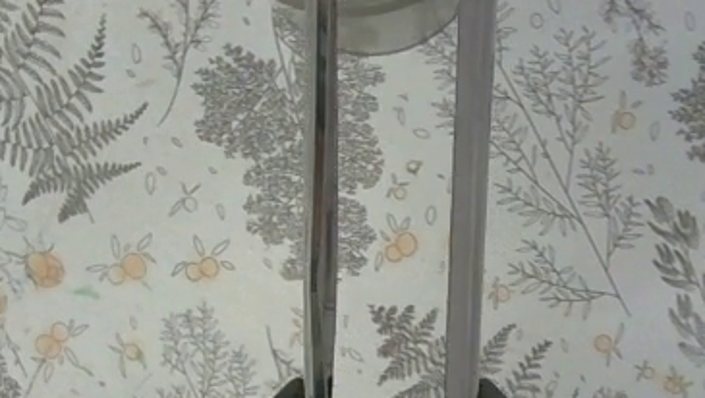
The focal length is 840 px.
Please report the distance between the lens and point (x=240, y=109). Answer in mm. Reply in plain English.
The distance from the camera to point (x=240, y=109) is 401 mm.
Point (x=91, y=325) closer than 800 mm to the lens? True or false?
True
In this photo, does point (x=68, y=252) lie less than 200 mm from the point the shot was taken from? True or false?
False
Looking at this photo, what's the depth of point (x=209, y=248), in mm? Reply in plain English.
Point (x=209, y=248) is at a depth of 408 mm.
